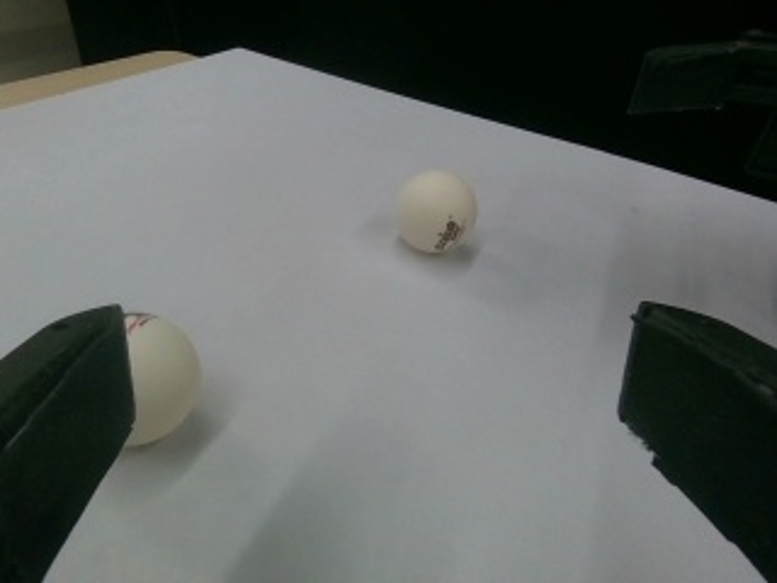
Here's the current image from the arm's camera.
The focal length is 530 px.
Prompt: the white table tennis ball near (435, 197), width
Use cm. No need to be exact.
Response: 4 cm.

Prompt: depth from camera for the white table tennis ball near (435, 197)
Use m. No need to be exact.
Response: 0.24 m.

